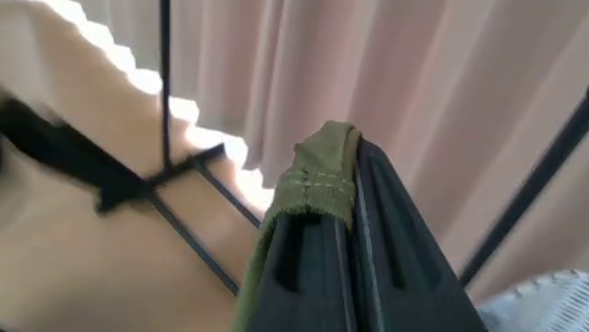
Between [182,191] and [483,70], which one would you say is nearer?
[483,70]

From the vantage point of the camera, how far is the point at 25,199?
40.93 inches

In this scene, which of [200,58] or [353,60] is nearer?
[353,60]

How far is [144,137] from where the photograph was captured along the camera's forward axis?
121.0 centimetres

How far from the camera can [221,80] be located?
107.1 cm

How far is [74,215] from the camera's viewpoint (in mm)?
1028

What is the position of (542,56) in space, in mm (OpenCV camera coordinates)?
(340, -150, 614)

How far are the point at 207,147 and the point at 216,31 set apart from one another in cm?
33.4

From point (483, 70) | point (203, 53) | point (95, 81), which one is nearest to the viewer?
point (483, 70)

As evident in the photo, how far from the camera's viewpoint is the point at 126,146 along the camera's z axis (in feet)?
3.885

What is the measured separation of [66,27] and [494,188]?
4.548ft

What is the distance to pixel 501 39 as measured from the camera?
64.0 centimetres

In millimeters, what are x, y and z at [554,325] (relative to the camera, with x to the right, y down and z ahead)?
(397, 244, 677)

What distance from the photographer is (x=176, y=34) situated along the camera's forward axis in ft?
3.682

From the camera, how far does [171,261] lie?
38.51 inches

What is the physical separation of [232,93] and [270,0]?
0.881 feet

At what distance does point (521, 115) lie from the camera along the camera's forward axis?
67.6cm

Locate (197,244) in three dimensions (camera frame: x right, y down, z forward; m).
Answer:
(-0.213, 0.174, 1.012)

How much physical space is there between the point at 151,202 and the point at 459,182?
685 millimetres

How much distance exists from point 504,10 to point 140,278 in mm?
822

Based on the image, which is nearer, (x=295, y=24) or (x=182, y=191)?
(x=295, y=24)

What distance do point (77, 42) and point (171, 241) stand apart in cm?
81.2

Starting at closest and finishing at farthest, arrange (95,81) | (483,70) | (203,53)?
1. (483,70)
2. (203,53)
3. (95,81)
